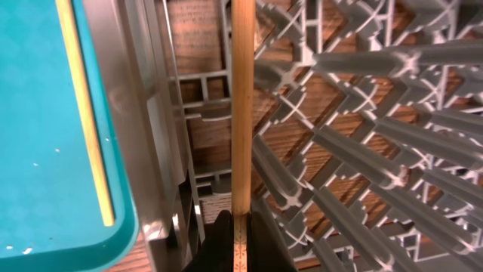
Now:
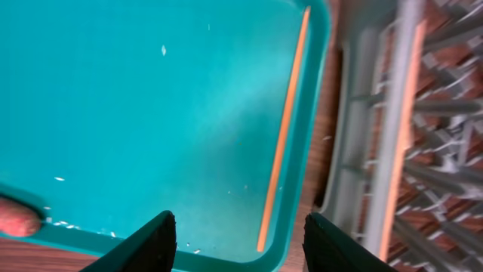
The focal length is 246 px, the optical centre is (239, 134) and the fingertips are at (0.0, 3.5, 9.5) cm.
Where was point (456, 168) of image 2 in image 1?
[315, 57]
